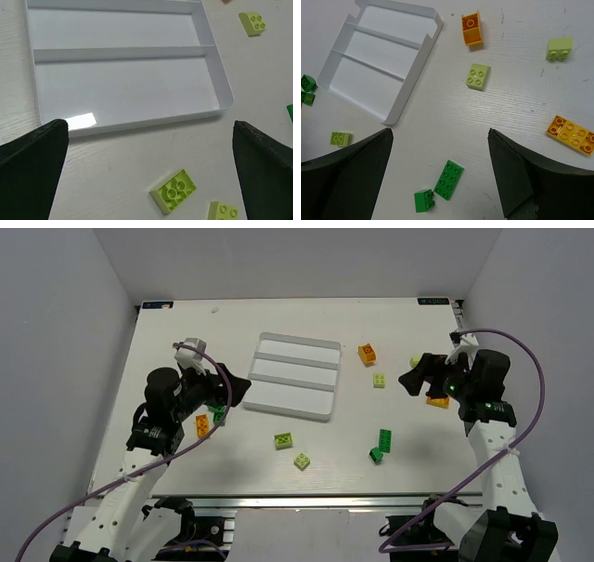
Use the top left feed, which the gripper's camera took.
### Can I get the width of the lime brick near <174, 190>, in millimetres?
31 millimetres.

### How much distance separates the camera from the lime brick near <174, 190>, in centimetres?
36.0 centimetres.

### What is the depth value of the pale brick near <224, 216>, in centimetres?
37.7 centimetres.

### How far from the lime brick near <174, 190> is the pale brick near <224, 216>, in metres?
0.077 metres.

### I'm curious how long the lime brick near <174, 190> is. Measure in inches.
2.1 inches.

